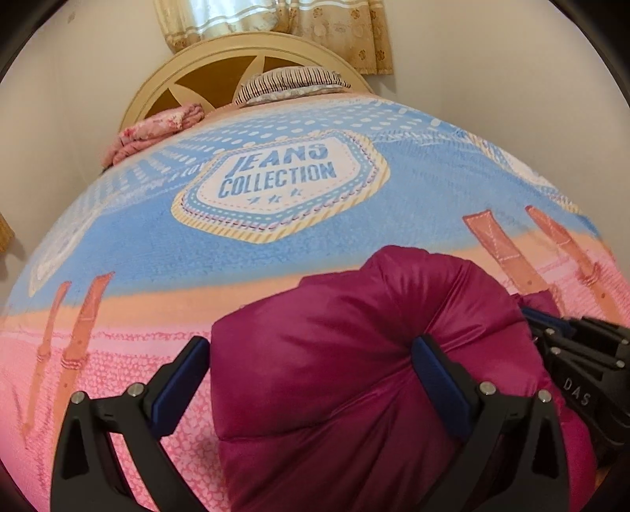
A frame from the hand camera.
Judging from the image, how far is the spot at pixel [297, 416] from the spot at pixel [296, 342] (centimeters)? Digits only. 3.2
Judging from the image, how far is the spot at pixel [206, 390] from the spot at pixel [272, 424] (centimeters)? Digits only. 7.9
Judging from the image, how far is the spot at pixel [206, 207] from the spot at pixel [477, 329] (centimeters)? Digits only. 32.9
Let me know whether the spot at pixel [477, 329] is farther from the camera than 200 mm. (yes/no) No
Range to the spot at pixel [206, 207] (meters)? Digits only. 0.307
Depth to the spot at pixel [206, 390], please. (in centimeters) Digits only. 13.6
